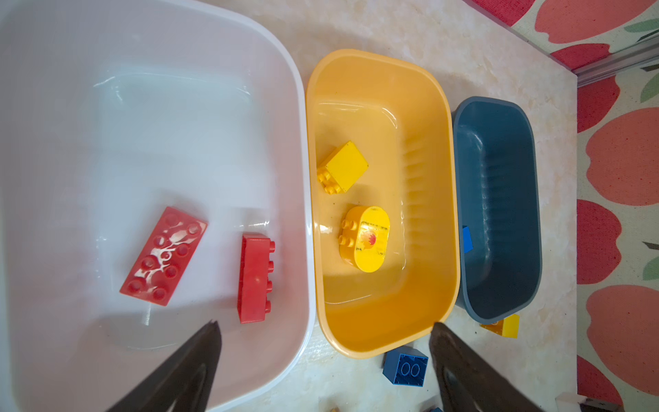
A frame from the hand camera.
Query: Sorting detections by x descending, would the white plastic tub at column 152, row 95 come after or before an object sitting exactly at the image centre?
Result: after
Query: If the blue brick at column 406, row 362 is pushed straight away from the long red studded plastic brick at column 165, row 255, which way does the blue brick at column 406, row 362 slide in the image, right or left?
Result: right
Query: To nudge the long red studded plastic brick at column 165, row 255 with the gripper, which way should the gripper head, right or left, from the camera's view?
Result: left
